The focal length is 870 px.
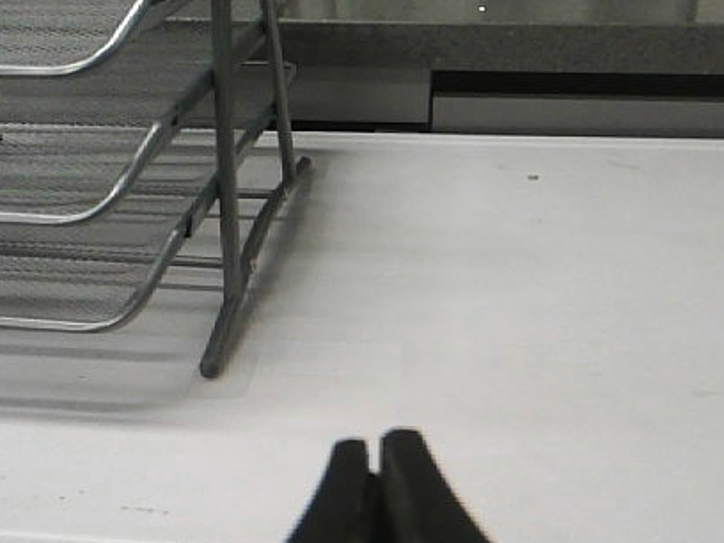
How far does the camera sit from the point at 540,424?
0.406 meters

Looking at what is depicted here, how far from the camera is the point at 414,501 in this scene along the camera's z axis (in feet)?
0.301

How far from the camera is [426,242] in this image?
0.567 meters

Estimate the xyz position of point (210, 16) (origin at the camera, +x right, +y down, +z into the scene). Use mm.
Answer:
(-81, -137, 470)

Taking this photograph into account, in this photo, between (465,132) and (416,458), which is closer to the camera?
(416,458)

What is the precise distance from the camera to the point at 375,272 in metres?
0.533

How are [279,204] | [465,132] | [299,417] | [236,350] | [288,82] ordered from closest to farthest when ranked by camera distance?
[299,417] < [236,350] < [279,204] < [288,82] < [465,132]

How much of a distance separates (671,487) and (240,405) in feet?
0.648

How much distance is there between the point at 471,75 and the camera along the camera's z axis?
73.1 centimetres

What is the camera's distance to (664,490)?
1.206ft

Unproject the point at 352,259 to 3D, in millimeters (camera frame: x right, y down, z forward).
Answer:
(-6, -7, 547)

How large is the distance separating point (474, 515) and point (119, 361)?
0.670 feet

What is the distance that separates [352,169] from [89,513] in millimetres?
371

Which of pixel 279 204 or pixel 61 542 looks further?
pixel 279 204

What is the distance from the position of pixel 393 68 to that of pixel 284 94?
0.503ft

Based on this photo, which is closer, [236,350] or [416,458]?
[416,458]

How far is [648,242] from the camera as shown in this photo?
1.839ft

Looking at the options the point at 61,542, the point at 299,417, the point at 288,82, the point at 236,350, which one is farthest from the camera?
the point at 288,82

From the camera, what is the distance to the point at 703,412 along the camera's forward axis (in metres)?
0.410

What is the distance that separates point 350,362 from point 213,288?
4.44 inches

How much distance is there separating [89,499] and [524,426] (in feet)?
0.636

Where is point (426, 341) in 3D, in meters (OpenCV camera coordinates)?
(0.035, 0.038, 0.467)

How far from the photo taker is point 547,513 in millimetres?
358
